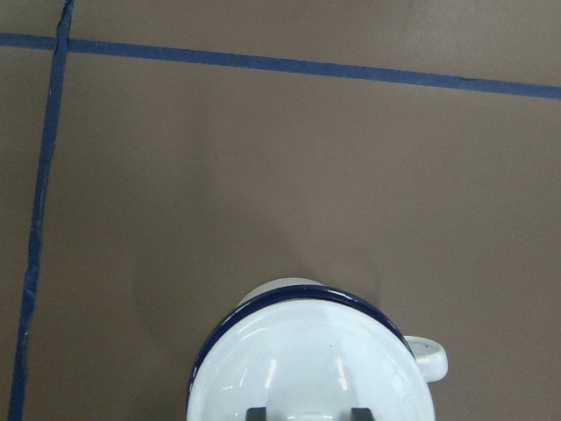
### From the camera, how far is the point at (x=242, y=386)?
0.173 meters.

### Does the point at (x=360, y=288) appear deeper in the image than the point at (x=358, y=305)? True or false?
True.

### What distance is the point at (x=283, y=401) from the camera at?
0.169 meters.

### Can you estimate how far the point at (x=358, y=305) is from the point at (x=242, y=386)?
0.064 meters.

### What's the distance from my viewpoint to the point at (x=379, y=240)?
0.297 meters.

